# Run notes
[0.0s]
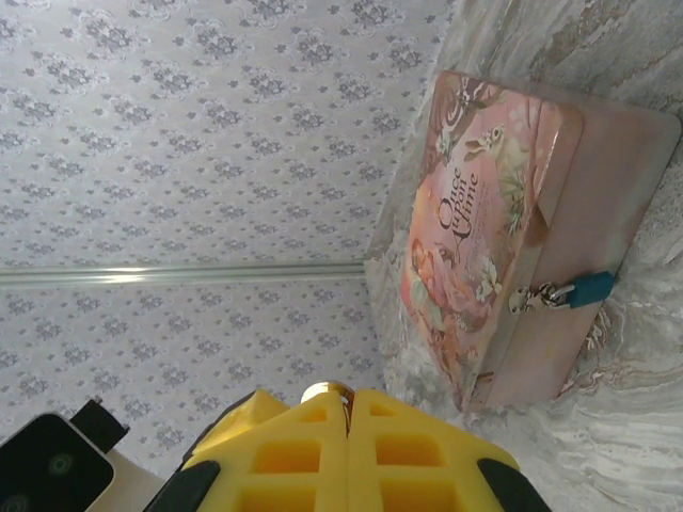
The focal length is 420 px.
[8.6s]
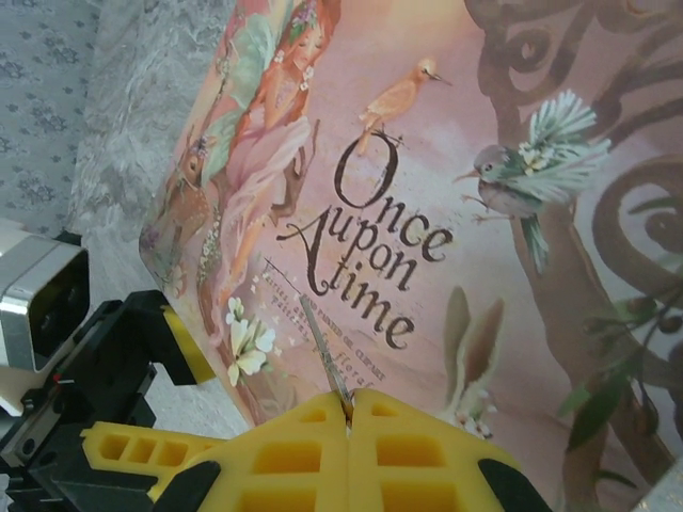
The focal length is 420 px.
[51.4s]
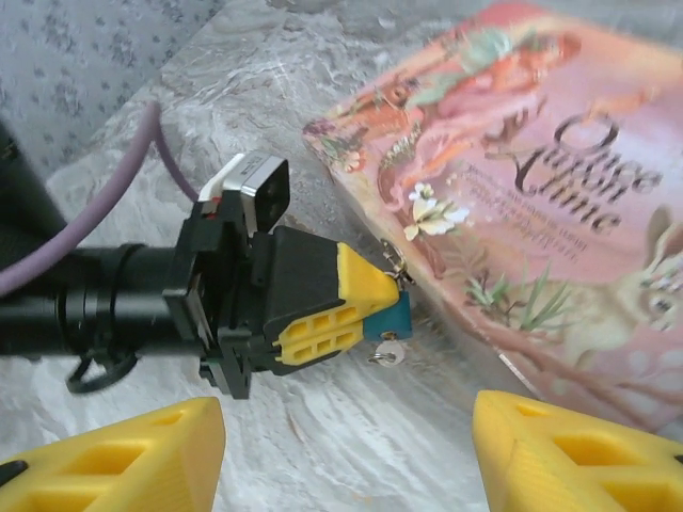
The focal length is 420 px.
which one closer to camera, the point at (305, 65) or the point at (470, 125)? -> the point at (470, 125)
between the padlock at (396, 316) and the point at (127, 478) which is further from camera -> the padlock at (396, 316)
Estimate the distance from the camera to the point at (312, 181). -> around 37.9 cm
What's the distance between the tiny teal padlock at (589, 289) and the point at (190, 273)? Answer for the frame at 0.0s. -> around 85.8 cm
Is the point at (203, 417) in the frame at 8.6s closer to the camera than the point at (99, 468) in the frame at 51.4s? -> no
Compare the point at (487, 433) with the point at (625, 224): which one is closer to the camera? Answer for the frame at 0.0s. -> the point at (625, 224)
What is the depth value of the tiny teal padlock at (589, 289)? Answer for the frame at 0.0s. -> around 28.2 cm
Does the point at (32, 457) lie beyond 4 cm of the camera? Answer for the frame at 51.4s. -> yes
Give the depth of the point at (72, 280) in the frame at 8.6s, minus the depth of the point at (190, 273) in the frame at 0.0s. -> -78.6 cm
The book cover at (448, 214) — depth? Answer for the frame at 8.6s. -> around 12.0 cm
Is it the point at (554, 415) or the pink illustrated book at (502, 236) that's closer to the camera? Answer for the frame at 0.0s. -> the pink illustrated book at (502, 236)
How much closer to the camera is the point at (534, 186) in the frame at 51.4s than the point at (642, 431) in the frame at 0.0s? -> 7.2 cm
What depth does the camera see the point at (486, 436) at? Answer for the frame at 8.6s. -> around 10.5 cm
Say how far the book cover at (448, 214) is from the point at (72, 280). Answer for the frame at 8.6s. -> around 15.9 cm
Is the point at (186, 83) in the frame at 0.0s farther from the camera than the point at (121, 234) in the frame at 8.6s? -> yes
